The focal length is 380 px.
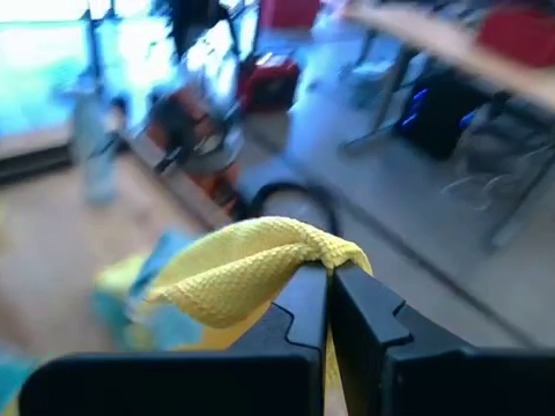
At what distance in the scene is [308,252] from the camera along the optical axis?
10.3 cm

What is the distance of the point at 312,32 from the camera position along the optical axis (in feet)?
15.870

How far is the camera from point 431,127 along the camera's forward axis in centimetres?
288.9

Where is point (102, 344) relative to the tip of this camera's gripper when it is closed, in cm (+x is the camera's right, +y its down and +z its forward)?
(-27.1, 18.1, 44.7)

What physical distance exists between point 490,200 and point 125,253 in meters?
2.674

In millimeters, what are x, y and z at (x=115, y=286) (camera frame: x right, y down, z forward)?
(-245, 118, 577)

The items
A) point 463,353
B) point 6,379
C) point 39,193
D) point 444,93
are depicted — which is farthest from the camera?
point 444,93

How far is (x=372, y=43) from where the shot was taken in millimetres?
4428

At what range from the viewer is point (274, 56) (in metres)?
3.135

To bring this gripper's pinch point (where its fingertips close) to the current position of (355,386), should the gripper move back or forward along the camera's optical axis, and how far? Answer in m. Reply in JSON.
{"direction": "back", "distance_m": 0.033}

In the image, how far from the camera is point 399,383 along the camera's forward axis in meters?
0.052

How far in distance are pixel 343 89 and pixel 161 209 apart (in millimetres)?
3368

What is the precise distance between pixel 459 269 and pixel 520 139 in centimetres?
123.9

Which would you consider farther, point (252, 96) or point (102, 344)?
point (252, 96)

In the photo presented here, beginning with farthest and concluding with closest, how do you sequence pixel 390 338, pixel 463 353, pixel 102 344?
pixel 102 344 → pixel 390 338 → pixel 463 353

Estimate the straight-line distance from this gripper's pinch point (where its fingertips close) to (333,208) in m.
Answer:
2.108

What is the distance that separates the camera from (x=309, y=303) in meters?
0.074

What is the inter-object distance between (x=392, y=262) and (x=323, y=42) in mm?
3782

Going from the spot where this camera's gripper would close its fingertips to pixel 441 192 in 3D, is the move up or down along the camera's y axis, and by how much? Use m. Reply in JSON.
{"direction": "up", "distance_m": 0.131}

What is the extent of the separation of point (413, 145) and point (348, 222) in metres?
1.261

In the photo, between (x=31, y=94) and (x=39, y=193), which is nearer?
(x=39, y=193)

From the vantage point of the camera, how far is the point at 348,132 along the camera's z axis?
3118 mm

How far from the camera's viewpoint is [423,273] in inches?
78.28

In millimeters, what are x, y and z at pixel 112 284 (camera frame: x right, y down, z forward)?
(-250, 117, 581)

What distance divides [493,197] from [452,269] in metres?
0.973

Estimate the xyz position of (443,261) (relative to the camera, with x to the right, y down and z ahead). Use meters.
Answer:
(0.945, 0.305, 2.084)

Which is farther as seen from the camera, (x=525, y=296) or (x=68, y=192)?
(x=525, y=296)
